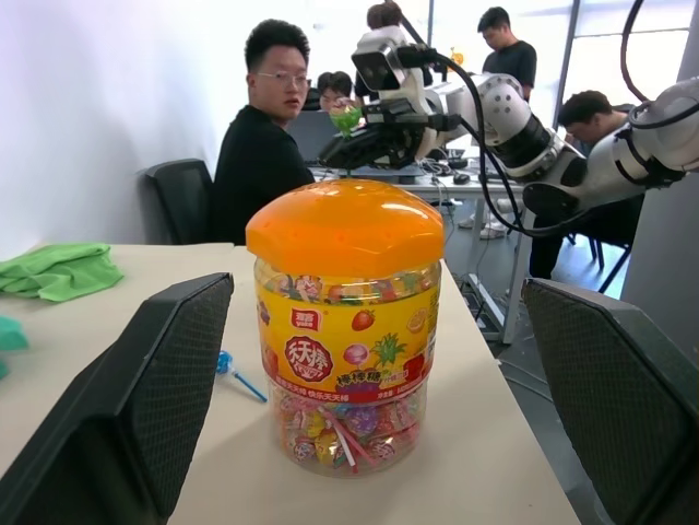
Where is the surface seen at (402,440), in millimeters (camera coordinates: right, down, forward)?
(39, 129, 307)

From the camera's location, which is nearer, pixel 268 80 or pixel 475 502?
pixel 475 502

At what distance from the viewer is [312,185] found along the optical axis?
29.9 centimetres

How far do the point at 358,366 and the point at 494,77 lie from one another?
0.32 meters

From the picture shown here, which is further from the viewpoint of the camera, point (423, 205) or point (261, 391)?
point (261, 391)

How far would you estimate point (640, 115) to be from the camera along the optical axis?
38.0cm

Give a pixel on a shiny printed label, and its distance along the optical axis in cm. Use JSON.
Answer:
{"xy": [344, 349], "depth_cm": 26.4}

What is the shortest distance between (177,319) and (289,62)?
1159 mm

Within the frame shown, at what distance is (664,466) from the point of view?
0.06 m

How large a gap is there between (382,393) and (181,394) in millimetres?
222

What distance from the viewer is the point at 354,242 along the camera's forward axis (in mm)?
243

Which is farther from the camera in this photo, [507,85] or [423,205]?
[507,85]

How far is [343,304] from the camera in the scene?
25.5 cm

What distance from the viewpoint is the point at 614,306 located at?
2.91 inches

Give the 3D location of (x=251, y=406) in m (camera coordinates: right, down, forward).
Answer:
(-0.087, 0.131, 0.387)

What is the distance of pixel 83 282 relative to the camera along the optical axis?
2.105 feet

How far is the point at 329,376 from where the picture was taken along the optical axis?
273 mm

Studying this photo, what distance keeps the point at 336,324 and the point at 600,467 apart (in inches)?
7.61
